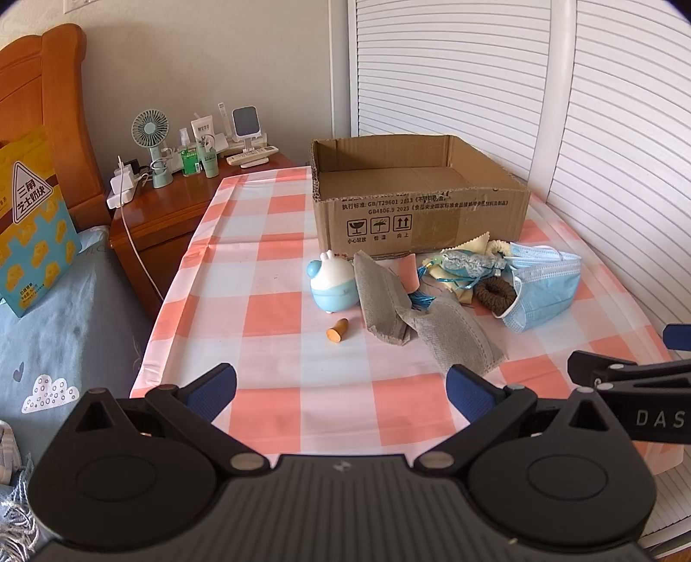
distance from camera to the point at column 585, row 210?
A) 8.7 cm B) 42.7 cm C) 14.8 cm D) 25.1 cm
B
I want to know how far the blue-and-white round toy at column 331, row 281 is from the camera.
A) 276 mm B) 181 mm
A
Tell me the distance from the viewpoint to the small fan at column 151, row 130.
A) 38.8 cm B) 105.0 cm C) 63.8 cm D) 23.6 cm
C
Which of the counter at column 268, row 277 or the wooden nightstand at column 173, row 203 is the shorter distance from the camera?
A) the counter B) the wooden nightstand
A
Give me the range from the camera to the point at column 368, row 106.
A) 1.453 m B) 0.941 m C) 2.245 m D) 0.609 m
B
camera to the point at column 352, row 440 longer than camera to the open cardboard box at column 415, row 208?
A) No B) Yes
A
